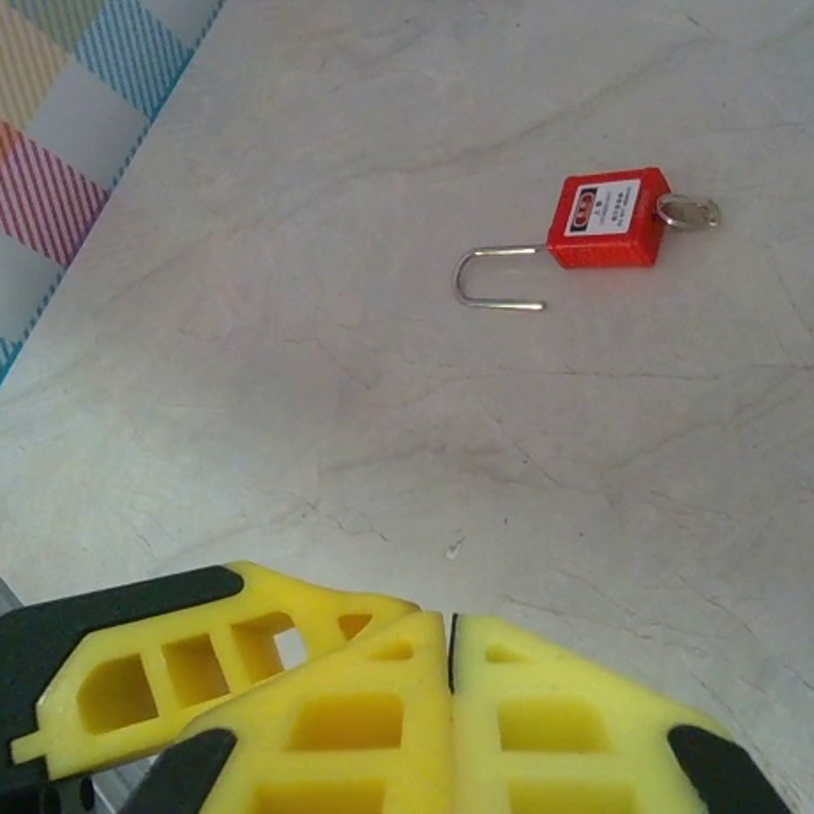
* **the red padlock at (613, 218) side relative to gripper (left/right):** right
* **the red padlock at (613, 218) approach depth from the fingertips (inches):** 9.1
